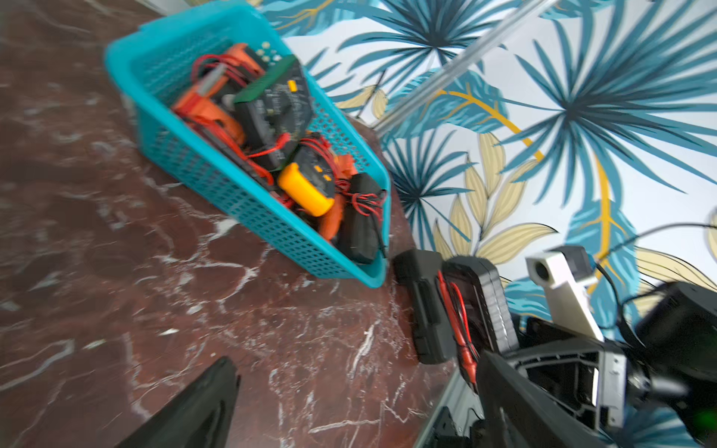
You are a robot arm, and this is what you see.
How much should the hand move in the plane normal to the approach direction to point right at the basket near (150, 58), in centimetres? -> 18.3 centimetres left, 10.9 centimetres up
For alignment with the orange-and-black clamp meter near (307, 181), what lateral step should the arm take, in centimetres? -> 6.0 centimetres left
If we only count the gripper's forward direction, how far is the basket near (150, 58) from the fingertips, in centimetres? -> 19.7 centimetres
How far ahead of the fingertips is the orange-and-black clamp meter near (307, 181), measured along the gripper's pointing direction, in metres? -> 0.226 metres
